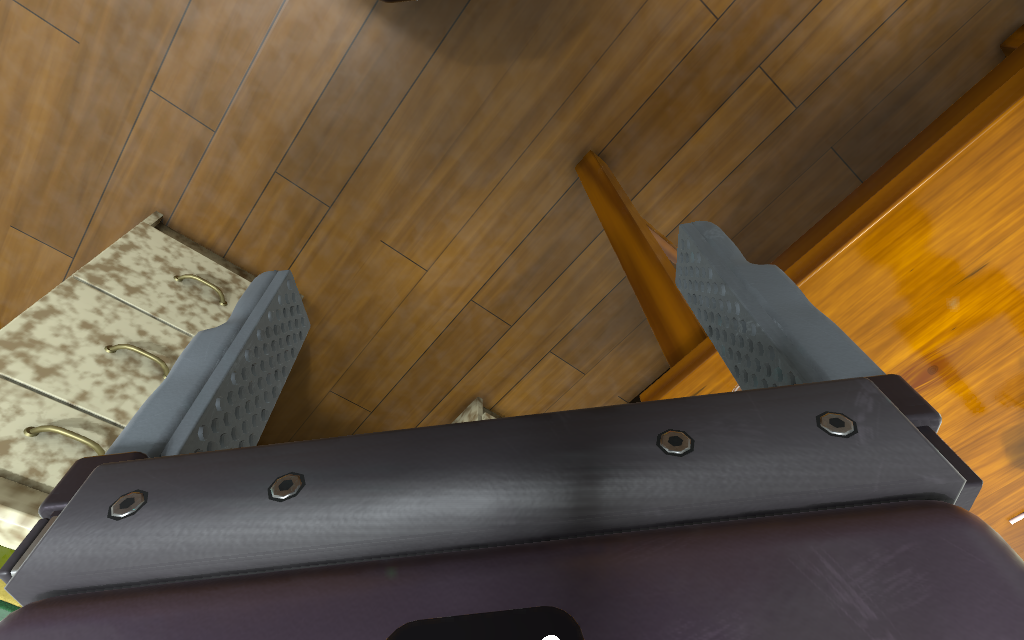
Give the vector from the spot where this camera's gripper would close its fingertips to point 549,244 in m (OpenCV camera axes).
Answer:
(0.092, -0.158, 1.087)

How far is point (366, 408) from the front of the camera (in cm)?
148.2

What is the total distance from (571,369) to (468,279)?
1.234 ft

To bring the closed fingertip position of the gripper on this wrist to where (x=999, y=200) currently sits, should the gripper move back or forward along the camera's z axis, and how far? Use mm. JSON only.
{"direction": "forward", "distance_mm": 264}

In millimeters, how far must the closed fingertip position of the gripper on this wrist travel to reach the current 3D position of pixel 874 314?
450

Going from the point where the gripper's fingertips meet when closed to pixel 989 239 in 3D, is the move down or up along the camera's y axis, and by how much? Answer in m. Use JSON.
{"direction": "up", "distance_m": 0.052}

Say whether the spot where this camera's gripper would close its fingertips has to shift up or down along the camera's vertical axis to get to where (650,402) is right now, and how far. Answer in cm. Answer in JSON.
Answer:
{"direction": "down", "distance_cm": 2.5}

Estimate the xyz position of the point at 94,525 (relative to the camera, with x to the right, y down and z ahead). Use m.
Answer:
(-0.052, 0.026, 0.069)

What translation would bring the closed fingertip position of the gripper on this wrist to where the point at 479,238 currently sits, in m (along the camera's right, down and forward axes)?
(-0.066, -0.169, 1.070)

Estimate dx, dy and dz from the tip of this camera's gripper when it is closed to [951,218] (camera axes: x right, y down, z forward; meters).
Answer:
(0.351, -0.067, 0.270)

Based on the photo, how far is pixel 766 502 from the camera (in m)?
0.062

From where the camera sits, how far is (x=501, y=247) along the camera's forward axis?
1248 mm

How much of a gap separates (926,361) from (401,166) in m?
0.944

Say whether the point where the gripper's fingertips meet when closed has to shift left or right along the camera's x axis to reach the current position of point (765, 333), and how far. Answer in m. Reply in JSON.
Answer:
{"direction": "right", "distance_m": 0.058}

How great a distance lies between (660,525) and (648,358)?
1.421 m

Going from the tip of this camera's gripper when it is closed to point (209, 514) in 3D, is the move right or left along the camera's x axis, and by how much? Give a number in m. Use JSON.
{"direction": "left", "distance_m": 0.031}

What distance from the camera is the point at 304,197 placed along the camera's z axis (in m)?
1.163

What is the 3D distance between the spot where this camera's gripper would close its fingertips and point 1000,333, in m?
0.559

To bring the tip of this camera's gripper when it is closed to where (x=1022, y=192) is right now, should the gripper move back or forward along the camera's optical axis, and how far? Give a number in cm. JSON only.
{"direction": "forward", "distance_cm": 26.1}

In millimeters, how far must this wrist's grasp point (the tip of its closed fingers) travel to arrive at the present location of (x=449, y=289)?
1146
